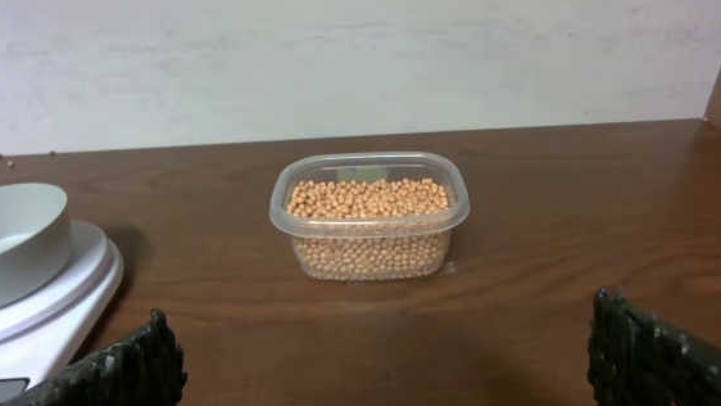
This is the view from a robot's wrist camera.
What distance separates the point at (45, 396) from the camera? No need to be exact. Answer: 6cm
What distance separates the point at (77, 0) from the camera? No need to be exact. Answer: 52cm
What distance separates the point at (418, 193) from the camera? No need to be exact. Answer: 37cm
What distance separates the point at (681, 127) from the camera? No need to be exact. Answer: 60cm
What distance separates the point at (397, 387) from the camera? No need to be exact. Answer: 27cm
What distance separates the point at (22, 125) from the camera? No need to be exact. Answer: 60cm
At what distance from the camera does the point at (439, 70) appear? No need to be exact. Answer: 58cm
